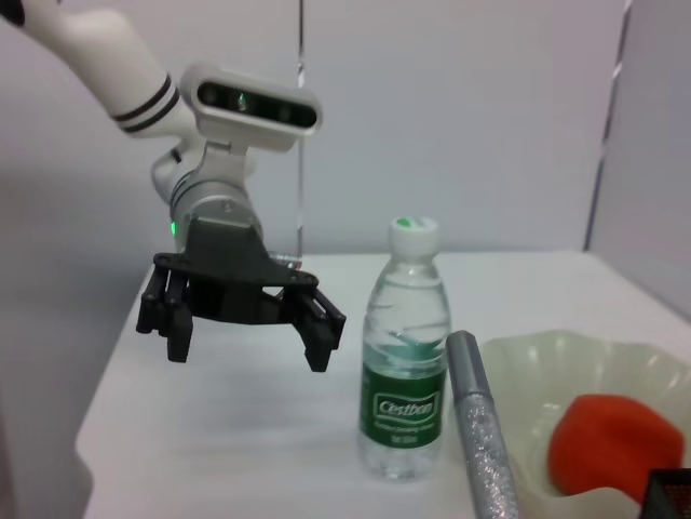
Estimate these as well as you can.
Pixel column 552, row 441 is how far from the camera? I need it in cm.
44.7cm

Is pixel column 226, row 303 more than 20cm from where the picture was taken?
yep

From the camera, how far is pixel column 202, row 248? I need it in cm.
39.2cm

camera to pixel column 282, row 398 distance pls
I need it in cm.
54.7cm

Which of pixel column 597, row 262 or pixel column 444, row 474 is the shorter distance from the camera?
pixel column 444, row 474

